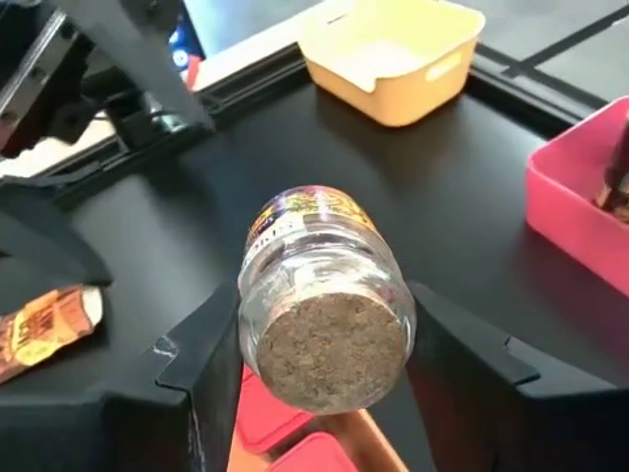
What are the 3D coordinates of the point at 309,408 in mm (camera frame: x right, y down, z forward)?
(-1, 36, 89)

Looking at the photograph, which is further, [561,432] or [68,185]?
[68,185]

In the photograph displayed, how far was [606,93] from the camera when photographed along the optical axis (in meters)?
1.724

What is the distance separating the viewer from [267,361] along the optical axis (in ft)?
0.271

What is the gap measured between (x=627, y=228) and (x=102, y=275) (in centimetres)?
31.4

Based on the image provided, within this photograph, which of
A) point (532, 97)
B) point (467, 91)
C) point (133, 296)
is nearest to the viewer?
point (133, 296)

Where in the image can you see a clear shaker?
(325, 308)

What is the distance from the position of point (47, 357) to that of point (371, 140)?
0.399m

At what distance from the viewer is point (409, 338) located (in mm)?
88

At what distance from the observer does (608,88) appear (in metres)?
1.738

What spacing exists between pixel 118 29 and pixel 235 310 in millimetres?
101

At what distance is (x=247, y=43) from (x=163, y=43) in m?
0.569

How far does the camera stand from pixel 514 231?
1.248ft

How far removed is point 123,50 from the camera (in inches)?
5.05

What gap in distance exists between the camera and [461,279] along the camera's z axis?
0.360 meters

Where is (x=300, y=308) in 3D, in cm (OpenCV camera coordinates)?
(-0.3, 1.3, 7.9)

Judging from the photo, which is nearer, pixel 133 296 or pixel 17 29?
pixel 17 29

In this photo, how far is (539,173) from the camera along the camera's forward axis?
0.330 meters
